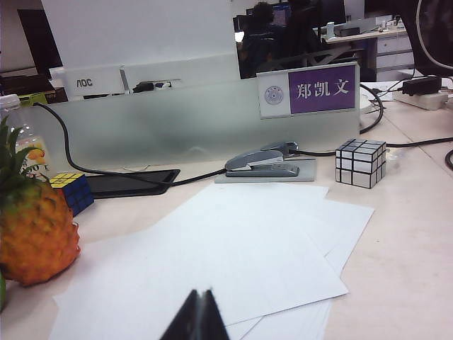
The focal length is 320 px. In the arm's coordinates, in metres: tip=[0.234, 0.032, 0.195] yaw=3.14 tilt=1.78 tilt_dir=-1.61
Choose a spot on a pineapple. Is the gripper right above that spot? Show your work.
Pineapple: at (38, 229)
Where the gripper would land: below the picture
Offset right in the picture ~ -0.234 m
Offset up in the picture ~ 0.250 m
Picture right, in the arm's axes = (cos(yaw), sin(yaw)) = (cos(3.14), sin(3.14)) = (-1.000, 0.002)
Picture up, in the arm's axes = (-sin(yaw), cos(yaw)) = (-0.002, -1.000)
Move = offset right * picture right + offset up * picture up = -0.234 * (-1.000, 0.002) + 0.250 * (-0.002, -1.000) = (0.234, -0.250) m
New position = tip + move = (0.234, 0.032) + (0.234, -0.250) = (0.468, -0.218) m
Distance to move = sqrt(0.234**2 + (-0.250)**2) = 0.342 m
Lined up (within 0.02 m)? 0.342 >= 0.02, so no
